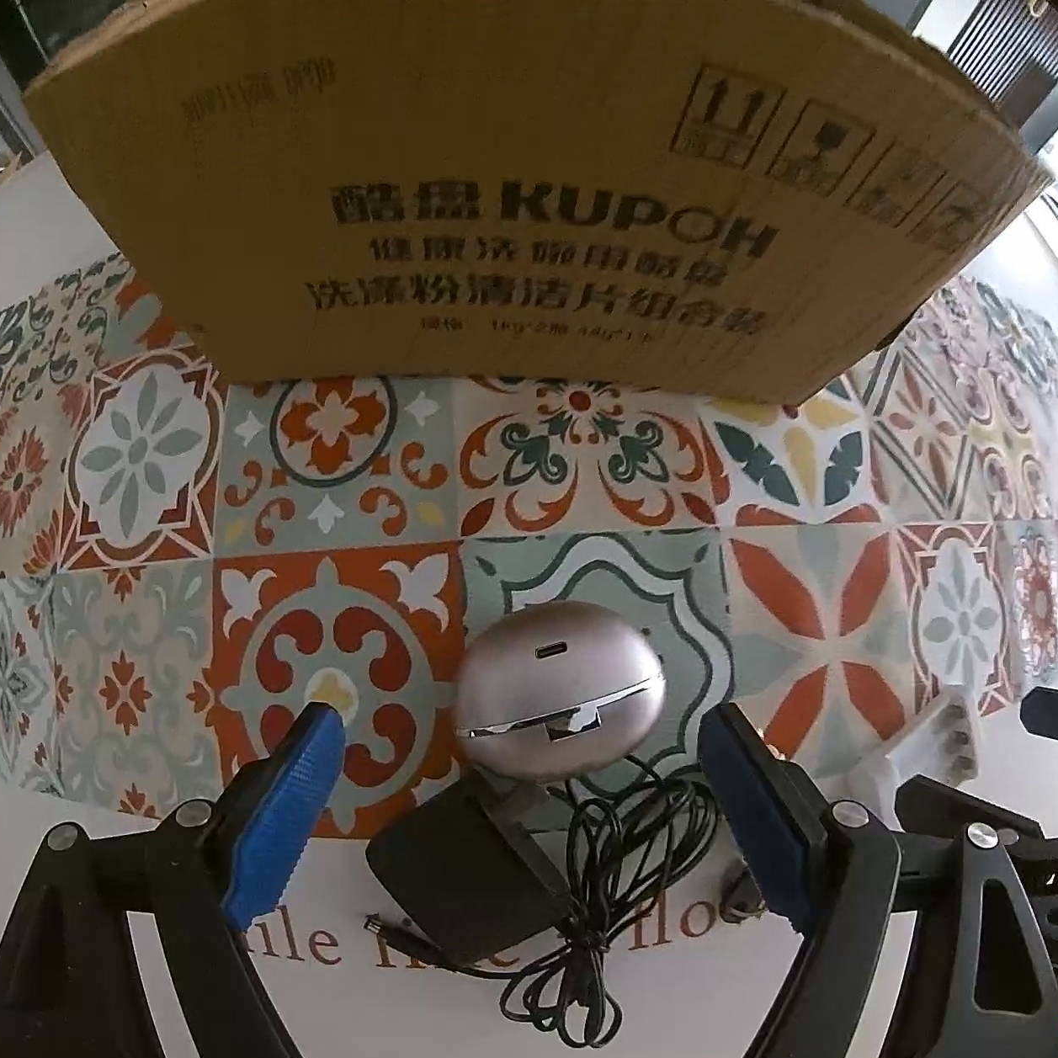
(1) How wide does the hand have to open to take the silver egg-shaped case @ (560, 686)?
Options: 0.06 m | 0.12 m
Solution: 0.06 m
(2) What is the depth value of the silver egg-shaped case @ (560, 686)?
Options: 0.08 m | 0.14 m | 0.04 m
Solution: 0.14 m
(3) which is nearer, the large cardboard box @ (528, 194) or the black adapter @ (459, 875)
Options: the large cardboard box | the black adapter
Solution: the large cardboard box
